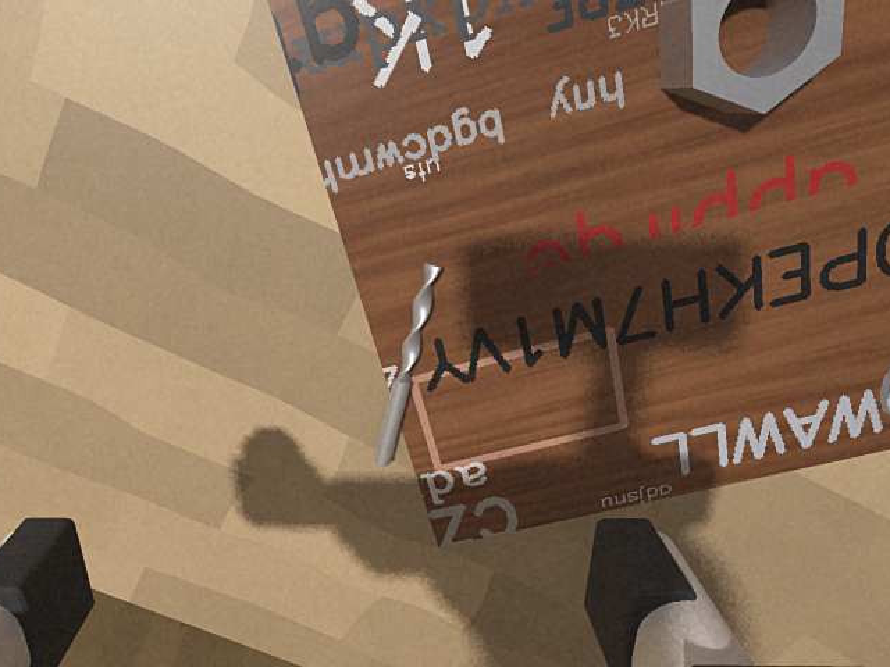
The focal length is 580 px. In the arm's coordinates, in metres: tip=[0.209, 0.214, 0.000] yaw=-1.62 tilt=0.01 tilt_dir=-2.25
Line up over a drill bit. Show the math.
Drill bit: pixel (403, 375)
Spot straight below the gripper: (352, 374)
Error right in the picture ≈ 0.016 m
Error up in the picture ≈ 0.002 m
Picture right, in the arm's axes = (cos(yaw), sin(yaw)) = (cos(-1.62), sin(-1.62)) = (-0.049, -0.999)
Picture up, in the arm's axes = (-sin(yaw), cos(yaw)) = (0.999, -0.049)
Move = error right × picture right + error up × picture up = 0.016 × (-0.049, -0.999) + 0.002 × (0.999, -0.049) = (0.001, -0.016) m
Goal = tip + move = (0.209, 0.214) + (0.001, -0.016) = (0.210, 0.198) m
Length of the move = √(0.001² + (-0.016)²) = 0.016 m
Lined up to begin with (within 0.02 m)? 0.016 < 0.02, so yes
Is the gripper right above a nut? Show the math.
Nut: pixel (775, 67)
Spot straight below the gripper: (352, 374)
Error right in the picture ≈ 0.101 m
Error up in the picture ≈ 0.084 m
Picture right, in the arm's axes = (cos(yaw), sin(yaw)) = (cos(-1.62), sin(-1.62)) = (-0.049, -0.999)
Picture up, in the arm's axes = (-sin(yaw), cos(yaw)) = (0.999, -0.049)
Move = error right × picture right + error up × picture up = 0.101 × (-0.049, -0.999) + 0.084 × (0.999, -0.049) = (0.079, -0.105) m
Goal = tip + move = (0.209, 0.214) + (0.079, -0.105) = (0.288, 0.109) m
Length of the move = √(0.079² + (-0.105)²) = 0.131 m
Lined up (within 0.02 m)? 0.131 ≥ 0.02, so no
